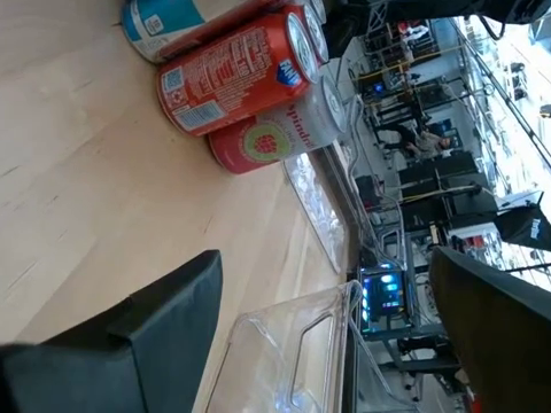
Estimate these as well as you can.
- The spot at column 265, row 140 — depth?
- I'd estimate 32.7cm.
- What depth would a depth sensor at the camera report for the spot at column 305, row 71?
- Roughly 26.6cm.
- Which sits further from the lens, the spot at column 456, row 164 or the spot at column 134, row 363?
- The spot at column 456, row 164 is deeper.
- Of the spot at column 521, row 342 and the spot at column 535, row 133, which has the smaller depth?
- It's the spot at column 521, row 342.
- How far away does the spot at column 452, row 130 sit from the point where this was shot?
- 427.8cm or so.
